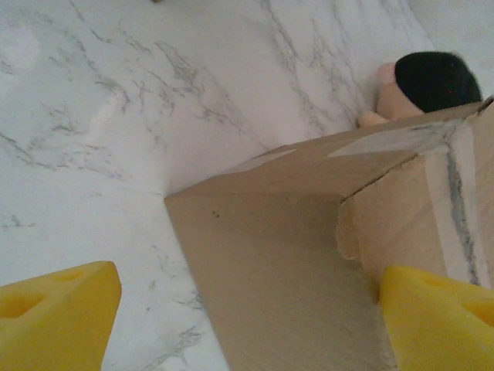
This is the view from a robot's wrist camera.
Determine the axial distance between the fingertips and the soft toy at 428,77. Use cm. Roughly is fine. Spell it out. Twenty-seven centimetres
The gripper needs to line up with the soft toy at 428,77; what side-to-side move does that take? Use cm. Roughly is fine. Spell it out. Right: nineteen centimetres
